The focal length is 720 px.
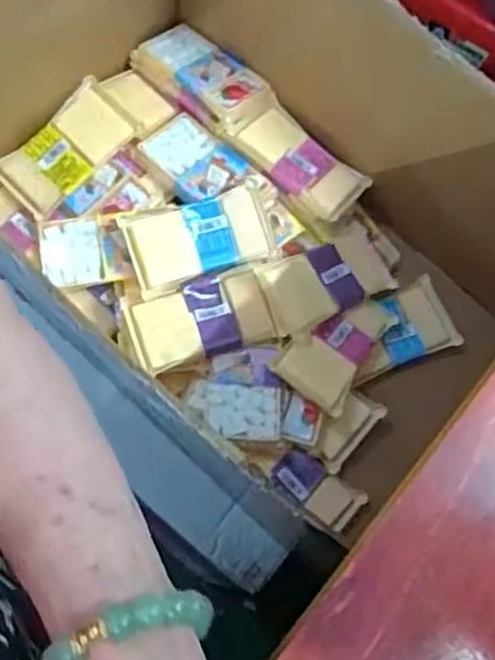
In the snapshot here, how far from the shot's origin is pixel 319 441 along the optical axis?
2.245ft

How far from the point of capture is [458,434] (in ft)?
1.131

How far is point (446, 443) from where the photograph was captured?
343 millimetres

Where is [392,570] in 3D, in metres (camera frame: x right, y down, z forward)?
(0.064, 0.106, 0.321)

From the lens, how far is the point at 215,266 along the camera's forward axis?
67.5cm

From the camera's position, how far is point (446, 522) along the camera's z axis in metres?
0.333

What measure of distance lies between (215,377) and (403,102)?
304 millimetres

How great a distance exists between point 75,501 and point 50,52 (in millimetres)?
547

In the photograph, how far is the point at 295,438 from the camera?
66.2 centimetres

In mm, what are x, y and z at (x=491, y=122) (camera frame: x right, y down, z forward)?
(196, -168, 583)

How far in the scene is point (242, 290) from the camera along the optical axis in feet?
2.228

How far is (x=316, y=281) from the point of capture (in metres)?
0.694

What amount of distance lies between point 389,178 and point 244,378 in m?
0.264

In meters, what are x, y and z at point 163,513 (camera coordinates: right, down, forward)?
(-0.081, 0.175, 0.685)

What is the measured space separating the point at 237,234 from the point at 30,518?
47.6cm

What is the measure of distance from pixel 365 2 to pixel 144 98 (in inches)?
9.91

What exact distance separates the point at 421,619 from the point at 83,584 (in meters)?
0.167

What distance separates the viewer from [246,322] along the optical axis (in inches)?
26.51

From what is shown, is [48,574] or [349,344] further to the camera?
[349,344]
